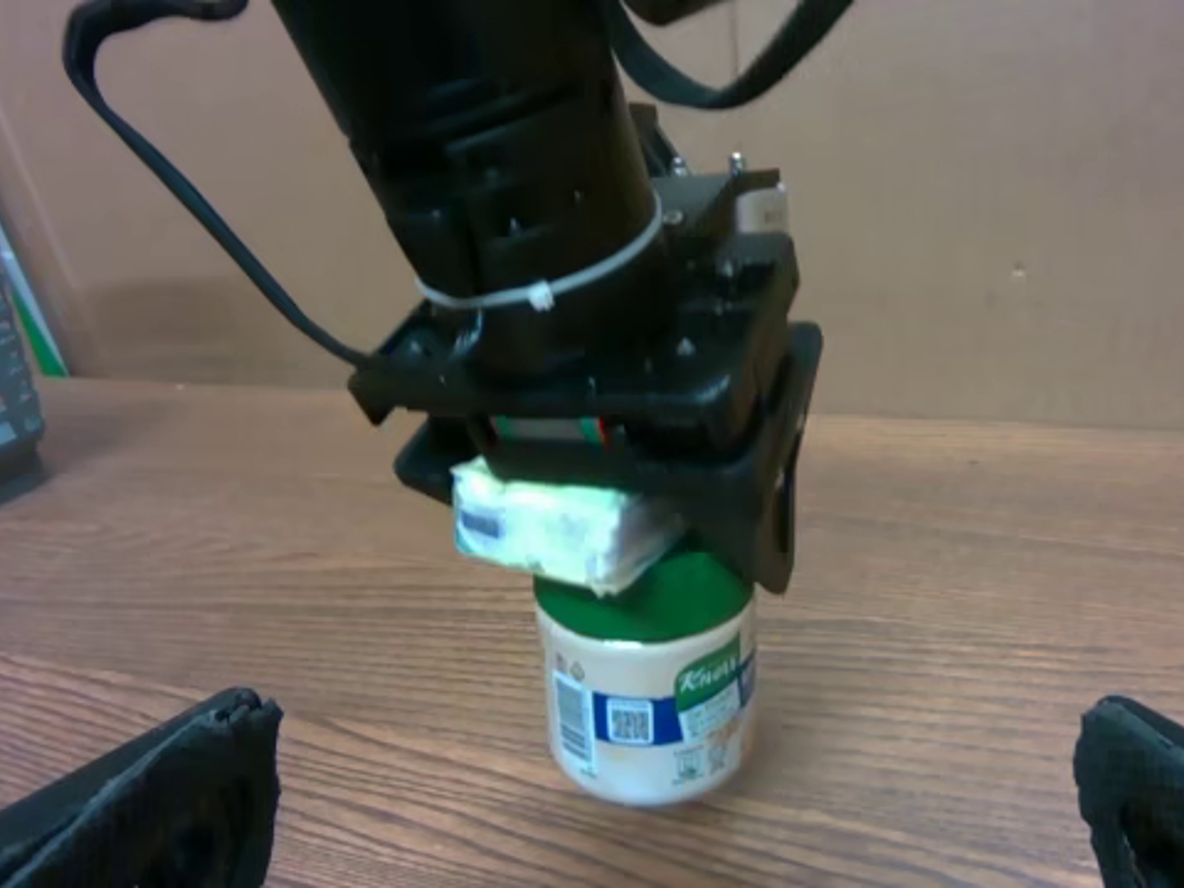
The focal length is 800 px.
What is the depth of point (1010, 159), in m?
0.526
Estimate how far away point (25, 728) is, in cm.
37.5
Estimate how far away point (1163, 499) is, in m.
0.488
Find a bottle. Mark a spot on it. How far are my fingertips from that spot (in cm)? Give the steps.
Where the fingertips would meet: at (694, 734), depth ≈ 9.5 cm
Bottle: at (649, 664), depth ≈ 21.3 cm
Ahead = object depth − fingertip depth = 21.3 − 9.5 = 11.8 cm
Right of the fingertips ≈ -1.2 cm
Down from the fingertips ≈ 2.5 cm
Straight-line distance = √(ahead² + right² + down²) = √(11.8² + (-1.2)² + 2.5²) = 12.1 cm
